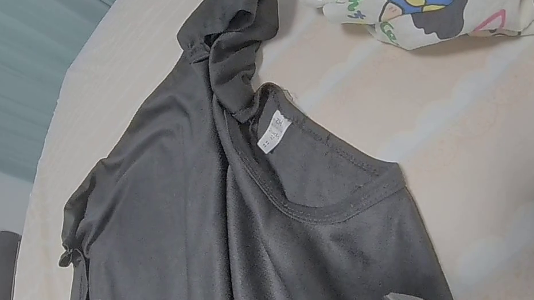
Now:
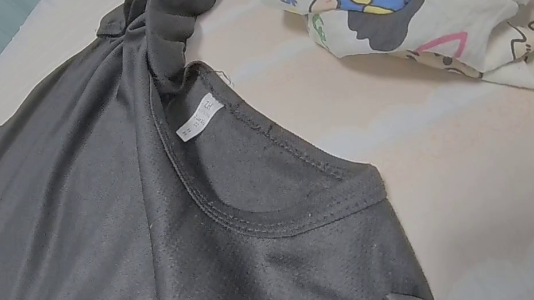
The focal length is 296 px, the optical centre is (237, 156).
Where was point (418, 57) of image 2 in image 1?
[473, 34]
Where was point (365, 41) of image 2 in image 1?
[432, 34]
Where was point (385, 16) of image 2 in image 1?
[441, 11]
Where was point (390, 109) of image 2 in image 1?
[463, 78]
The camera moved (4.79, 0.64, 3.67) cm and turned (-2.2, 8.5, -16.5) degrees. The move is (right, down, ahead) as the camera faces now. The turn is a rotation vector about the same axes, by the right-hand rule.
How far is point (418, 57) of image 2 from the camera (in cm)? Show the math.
Match in image 1: (473, 34)
Lens distortion: too large to triangulate
Depth ≈ 12.1 cm
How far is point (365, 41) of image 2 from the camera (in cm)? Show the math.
Match in image 1: (432, 34)
Lens distortion: too large to triangulate
Depth ≈ 11.7 cm
